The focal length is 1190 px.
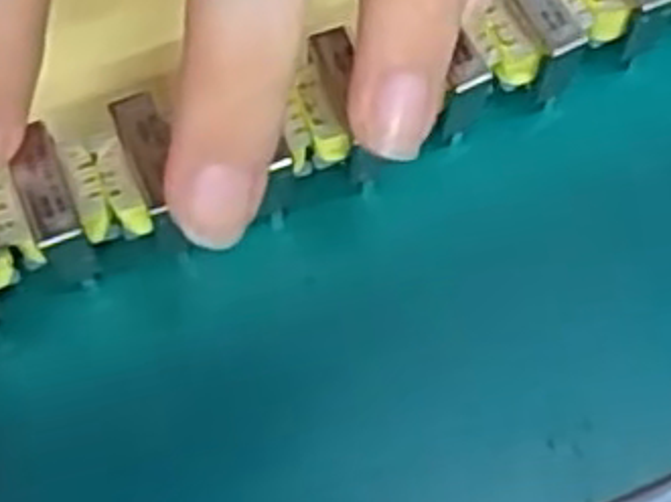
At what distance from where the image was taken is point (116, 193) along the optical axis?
182 mm

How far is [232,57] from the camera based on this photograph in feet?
0.49

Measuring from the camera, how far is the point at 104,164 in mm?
183

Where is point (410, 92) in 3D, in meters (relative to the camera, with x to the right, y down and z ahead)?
(0.010, -0.021, 0.158)

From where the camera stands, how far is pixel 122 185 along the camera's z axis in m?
0.18

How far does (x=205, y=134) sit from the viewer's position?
0.498 ft

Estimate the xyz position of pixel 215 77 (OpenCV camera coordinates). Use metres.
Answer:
(-0.015, -0.022, 0.149)

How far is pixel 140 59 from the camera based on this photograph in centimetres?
20.7

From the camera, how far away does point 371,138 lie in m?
0.16

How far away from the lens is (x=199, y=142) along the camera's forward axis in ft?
0.50

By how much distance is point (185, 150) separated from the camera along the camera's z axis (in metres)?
0.15
